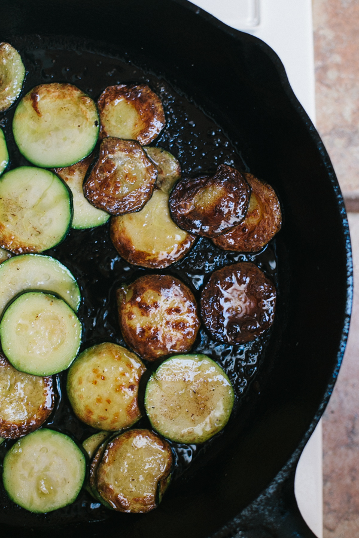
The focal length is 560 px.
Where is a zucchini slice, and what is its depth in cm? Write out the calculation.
Location: (189, 399)
Endpoints: (167, 437), (211, 359)
Size in pixels = sqrt((211 - 167)**2 + (437 - 359)**2) = 90 px
True size ~ 4.5 cm
Distance from the camera = focal length * true size / size in pixels = 560 * 4.5 / 90 = 28.0 cm
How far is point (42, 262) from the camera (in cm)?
28.0
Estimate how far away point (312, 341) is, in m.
0.28
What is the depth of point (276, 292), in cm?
30.0
